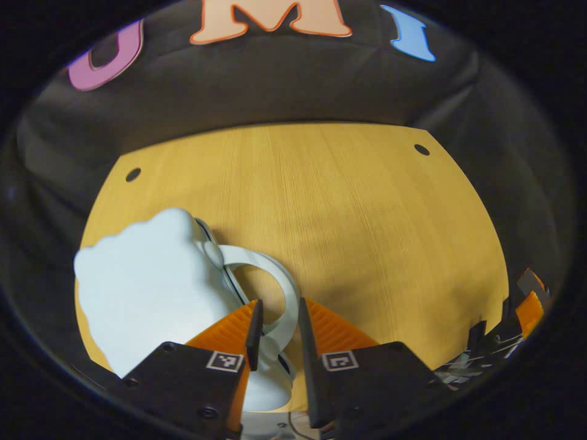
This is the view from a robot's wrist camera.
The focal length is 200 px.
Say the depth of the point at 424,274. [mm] 281 millimetres.
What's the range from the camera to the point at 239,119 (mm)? The point at 239,119 sits about 448 millimetres away.
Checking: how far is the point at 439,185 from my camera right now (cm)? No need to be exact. 39 centimetres.
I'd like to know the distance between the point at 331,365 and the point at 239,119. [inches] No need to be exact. It comes to 22 inches.
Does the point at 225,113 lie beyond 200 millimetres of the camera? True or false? True.
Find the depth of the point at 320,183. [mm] Estimated at 385 millimetres.
